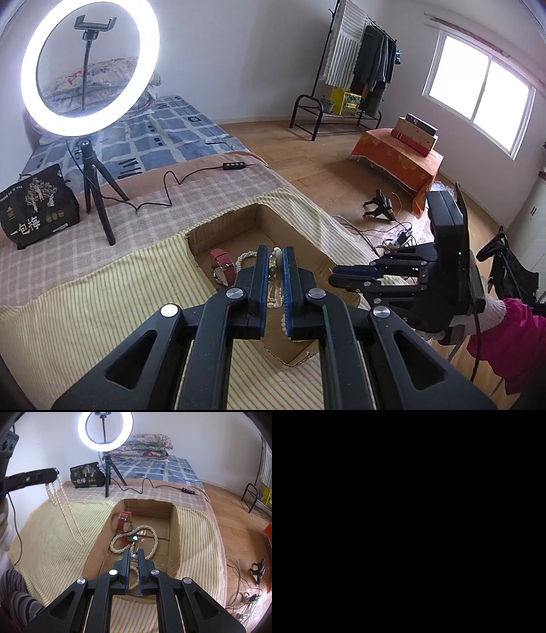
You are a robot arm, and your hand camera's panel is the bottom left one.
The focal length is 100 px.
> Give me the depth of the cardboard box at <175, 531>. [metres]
Depth: 0.239 metres.
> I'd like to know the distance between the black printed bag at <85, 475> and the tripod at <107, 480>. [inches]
I'd say 7.5 inches.
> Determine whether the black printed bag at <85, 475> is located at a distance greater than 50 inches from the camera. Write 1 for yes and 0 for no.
0
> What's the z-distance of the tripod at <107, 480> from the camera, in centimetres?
44.0 centimetres from the camera.
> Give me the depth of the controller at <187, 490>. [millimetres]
Looks like 444 millimetres.
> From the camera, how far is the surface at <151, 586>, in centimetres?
Approximately 6.8 centimetres.
